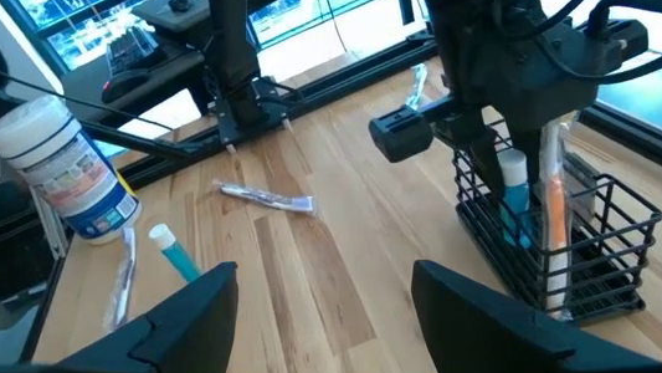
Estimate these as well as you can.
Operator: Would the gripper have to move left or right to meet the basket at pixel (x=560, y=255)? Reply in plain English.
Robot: To bring the tool in line with the basket at pixel (x=560, y=255), nudge it right.
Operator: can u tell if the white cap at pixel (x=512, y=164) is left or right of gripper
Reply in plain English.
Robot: Relative to the gripper, the white cap at pixel (x=512, y=164) is on the right.
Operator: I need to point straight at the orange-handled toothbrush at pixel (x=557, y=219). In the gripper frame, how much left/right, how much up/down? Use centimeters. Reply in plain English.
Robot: In gripper coordinates, pointing the fingers straight at the orange-handled toothbrush at pixel (x=557, y=219) calls for a shift of 15.9 centimeters right and 4.3 centimeters down.
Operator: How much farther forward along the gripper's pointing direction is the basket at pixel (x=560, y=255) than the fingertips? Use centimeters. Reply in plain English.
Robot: The fingertips would draw even with the basket at pixel (x=560, y=255) after a forward move of 13.8 centimeters.
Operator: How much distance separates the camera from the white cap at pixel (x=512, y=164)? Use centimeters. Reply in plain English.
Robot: The white cap at pixel (x=512, y=164) sits 30.3 centimeters from the camera.
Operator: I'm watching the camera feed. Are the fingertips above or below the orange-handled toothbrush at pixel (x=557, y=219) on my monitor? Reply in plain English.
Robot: The fingertips appear below the orange-handled toothbrush at pixel (x=557, y=219) in the frame.
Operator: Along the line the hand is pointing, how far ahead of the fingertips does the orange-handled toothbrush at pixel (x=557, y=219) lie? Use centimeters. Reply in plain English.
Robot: Projected onto the approach axis, the distance from the fingertips to the orange-handled toothbrush at pixel (x=557, y=219) comes to 14.3 centimeters.
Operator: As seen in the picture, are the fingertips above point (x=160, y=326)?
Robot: Yes.
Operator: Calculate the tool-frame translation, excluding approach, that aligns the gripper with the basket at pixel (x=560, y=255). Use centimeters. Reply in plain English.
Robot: To line the gripper up with the basket at pixel (x=560, y=255) in its own frame, it should move 16.4 centimeters right and 6.7 centimeters down.
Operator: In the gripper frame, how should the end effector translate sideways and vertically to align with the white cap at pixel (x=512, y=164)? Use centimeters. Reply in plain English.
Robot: In the end effector's frame, pointing the fingers straight at the white cap at pixel (x=512, y=164) calls for a shift of 15.4 centimeters right and 2.2 centimeters down.
